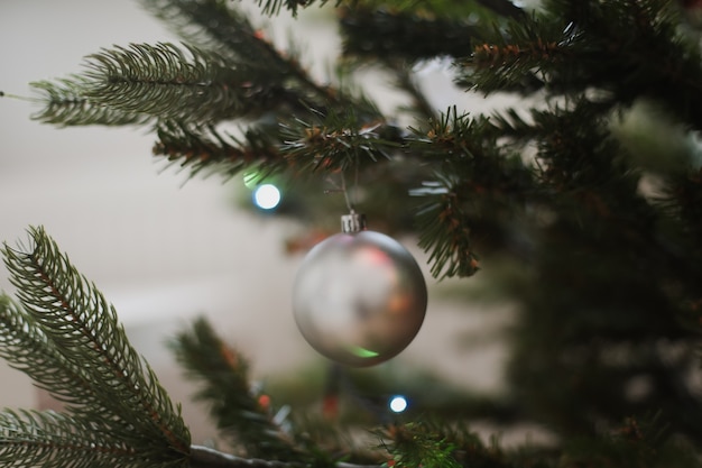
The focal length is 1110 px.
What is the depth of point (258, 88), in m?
0.576
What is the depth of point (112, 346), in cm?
49.4
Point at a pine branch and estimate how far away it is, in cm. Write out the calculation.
Position in the image: (178, 84)
Opposite edges: (89, 73), (295, 98)
Span in pixels = sqrt((295 - 89)^2 + (98 - 73)^2) = 208 px
Real span ≈ 9.5 cm
Distance from the camera = focal length * real span / span in pixels = 1110 * 9.5 / 208 = 50.7 cm
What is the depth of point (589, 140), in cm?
53.5
